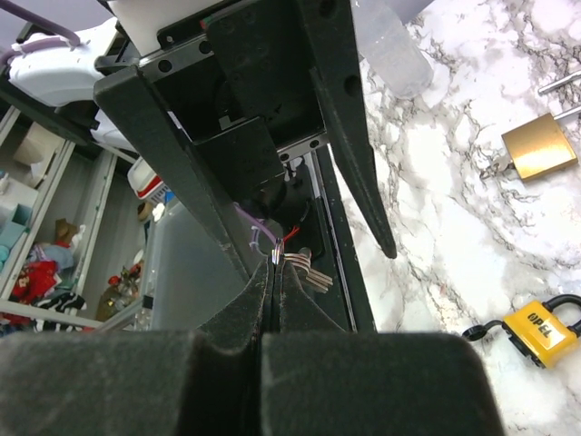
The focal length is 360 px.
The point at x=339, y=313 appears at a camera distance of 477 mm.
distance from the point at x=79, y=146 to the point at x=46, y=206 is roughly 839 mm
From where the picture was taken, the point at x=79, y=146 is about 2719 mm away.
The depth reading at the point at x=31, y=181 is 2237 mm.
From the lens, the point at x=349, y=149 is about 162 mm away.
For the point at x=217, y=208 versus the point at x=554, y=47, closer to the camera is the point at x=217, y=208.
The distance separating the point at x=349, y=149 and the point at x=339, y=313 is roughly 354 mm.
